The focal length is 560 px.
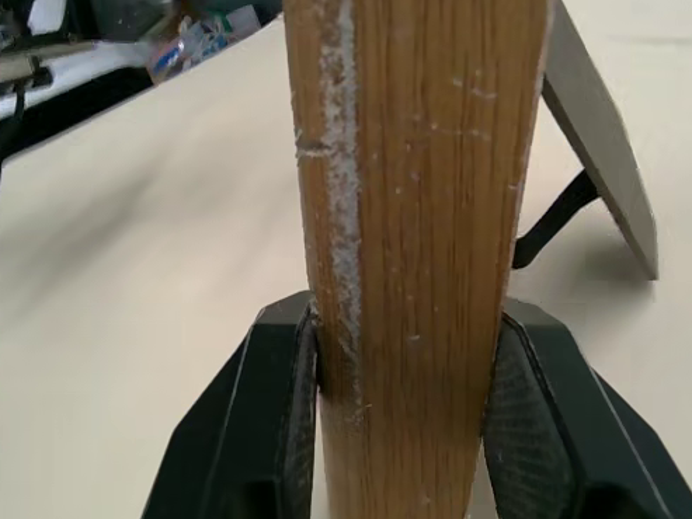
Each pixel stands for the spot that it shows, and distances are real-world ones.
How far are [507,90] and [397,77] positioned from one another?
0.044 ft

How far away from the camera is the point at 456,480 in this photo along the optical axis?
3.63 inches

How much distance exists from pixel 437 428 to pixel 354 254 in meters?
0.033

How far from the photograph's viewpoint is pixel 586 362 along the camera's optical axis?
6.8 centimetres

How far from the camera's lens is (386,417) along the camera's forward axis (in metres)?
0.085

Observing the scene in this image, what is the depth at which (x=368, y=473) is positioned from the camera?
0.092m

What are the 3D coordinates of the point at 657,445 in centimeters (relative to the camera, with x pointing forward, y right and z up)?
(6.1, 3.5, -2.1)

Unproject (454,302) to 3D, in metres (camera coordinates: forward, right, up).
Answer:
(0.074, 0.015, -0.006)

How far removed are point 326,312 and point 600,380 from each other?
1.44 inches

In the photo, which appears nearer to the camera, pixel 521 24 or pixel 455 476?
pixel 521 24

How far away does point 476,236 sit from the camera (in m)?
0.071

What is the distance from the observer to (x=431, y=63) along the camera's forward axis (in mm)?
64

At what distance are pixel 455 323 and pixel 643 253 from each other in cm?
10.2

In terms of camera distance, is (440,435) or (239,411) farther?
(440,435)

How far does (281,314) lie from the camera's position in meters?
0.079

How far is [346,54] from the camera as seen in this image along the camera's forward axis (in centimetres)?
6.4

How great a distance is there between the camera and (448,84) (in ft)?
0.214

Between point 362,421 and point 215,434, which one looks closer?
point 215,434

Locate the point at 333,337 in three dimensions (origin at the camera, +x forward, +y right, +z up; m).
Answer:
(0.078, -0.002, -0.011)

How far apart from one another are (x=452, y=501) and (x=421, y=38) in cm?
7.5

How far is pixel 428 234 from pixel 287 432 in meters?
0.030
